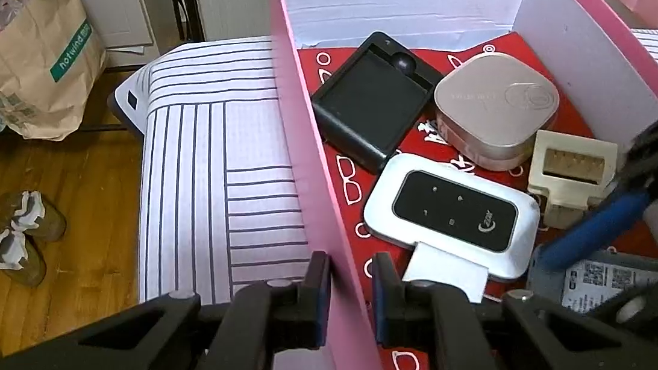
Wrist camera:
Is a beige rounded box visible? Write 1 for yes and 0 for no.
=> 1
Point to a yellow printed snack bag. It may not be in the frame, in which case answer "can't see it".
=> can't see it
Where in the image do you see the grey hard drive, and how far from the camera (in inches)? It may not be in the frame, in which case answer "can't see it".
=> (607, 278), 8.5 inches
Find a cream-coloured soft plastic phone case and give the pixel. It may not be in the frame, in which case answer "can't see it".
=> can't see it
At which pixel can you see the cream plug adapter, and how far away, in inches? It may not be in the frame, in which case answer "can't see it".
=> (570, 167), 9.6 inches
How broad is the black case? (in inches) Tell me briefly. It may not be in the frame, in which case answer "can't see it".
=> Best guess: 2.5 inches.
